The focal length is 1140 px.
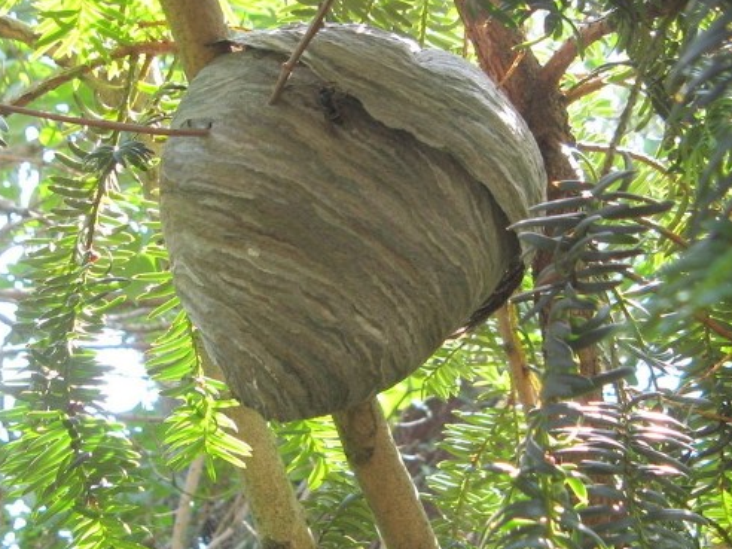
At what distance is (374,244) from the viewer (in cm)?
73

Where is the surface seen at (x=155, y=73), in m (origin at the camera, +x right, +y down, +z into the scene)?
(-0.24, -0.23, 1.27)

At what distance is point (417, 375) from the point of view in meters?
1.14

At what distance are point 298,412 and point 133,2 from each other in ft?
1.46

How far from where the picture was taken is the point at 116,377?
0.85 metres

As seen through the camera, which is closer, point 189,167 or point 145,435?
point 189,167

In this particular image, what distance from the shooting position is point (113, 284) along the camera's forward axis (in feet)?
2.90

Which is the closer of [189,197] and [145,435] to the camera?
[189,197]

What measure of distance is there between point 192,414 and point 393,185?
0.86ft

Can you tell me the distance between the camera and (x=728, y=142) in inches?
14.3

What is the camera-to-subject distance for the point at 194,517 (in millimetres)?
2337

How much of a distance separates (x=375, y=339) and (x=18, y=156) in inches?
55.5

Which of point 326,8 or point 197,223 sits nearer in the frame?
point 326,8

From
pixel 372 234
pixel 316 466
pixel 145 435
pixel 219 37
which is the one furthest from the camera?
pixel 145 435

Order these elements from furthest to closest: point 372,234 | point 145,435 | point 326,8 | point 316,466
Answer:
point 145,435 → point 316,466 → point 372,234 → point 326,8

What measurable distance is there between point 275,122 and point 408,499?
303 mm

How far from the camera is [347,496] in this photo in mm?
1076

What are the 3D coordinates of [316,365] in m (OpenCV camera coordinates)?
(-0.03, 0.06, 0.72)

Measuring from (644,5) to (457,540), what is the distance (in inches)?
23.9

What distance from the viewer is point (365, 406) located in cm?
85

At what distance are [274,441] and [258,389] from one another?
0.34 m

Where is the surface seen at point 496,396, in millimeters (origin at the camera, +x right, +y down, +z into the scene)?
(143, 135, 1280)

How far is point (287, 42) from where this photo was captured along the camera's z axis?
0.79m
